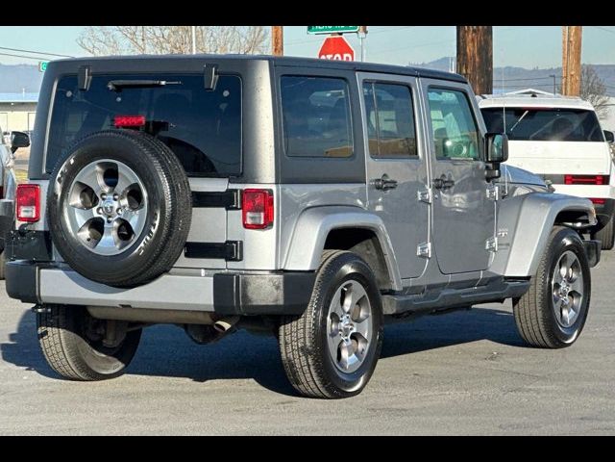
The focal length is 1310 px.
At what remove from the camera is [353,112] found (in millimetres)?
7965

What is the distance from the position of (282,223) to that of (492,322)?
4447 millimetres

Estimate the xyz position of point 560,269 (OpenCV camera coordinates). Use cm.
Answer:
(194, 29, 1002)

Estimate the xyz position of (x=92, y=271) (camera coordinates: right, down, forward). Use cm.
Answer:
(-120, 23, 727)

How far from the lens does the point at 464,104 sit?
942 cm

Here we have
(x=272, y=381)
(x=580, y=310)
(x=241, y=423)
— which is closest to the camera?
(x=241, y=423)

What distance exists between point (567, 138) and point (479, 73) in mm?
2622

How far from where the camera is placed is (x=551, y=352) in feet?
31.8

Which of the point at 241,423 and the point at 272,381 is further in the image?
the point at 272,381

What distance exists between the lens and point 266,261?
23.8 feet

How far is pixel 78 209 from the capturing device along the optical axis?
7.36 metres

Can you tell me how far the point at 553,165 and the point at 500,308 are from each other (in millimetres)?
5205

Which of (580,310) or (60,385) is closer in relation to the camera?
(60,385)

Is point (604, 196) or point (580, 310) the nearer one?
point (580, 310)

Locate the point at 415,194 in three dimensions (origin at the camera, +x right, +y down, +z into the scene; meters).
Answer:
(0.70, -0.23, 8.45)

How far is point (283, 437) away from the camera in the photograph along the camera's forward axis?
22.0 ft

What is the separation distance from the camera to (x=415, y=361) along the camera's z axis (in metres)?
9.27

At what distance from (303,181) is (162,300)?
104cm

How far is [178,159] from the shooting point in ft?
24.2

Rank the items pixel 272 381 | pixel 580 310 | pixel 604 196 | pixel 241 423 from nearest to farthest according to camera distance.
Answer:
pixel 241 423 → pixel 272 381 → pixel 580 310 → pixel 604 196

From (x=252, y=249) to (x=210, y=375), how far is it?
1679 mm

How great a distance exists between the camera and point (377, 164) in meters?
8.10

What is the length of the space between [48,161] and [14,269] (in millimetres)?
678
